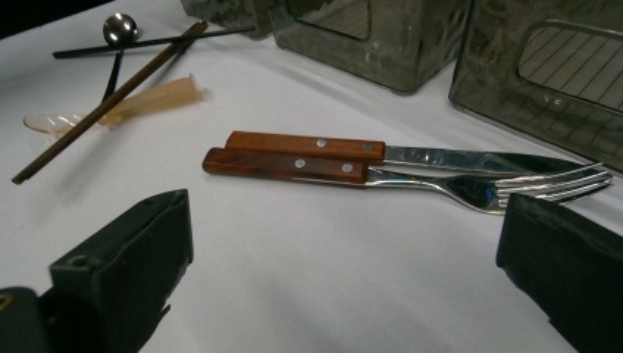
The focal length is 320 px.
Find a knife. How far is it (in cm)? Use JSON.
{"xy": [369, 150], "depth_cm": 17.7}
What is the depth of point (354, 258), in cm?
14.6
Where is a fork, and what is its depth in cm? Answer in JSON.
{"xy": [481, 193], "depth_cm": 15.5}
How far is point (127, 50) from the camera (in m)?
0.339
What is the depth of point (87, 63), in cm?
33.1
